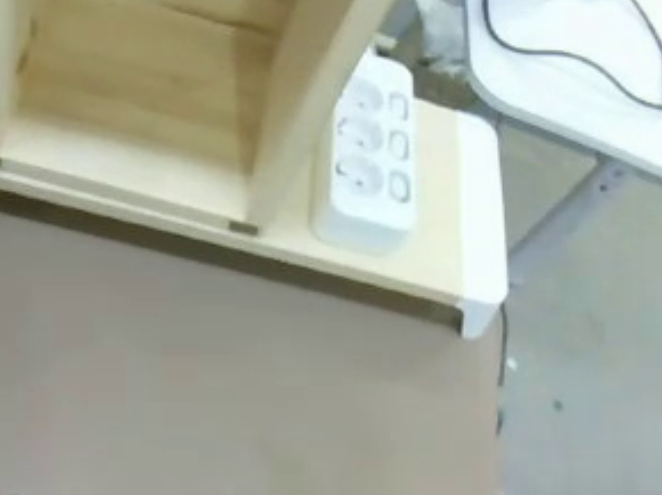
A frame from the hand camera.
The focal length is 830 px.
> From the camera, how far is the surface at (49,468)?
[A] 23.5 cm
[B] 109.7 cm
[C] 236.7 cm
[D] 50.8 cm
[D]
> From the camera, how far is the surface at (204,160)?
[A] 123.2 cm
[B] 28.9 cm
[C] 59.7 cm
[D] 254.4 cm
[C]
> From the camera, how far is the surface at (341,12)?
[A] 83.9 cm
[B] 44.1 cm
[B]
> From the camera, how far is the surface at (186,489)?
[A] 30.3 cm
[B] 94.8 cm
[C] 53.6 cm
[C]
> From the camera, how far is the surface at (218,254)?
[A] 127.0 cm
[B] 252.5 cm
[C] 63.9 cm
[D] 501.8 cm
[C]
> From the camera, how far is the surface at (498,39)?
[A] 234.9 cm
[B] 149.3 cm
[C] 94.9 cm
[C]
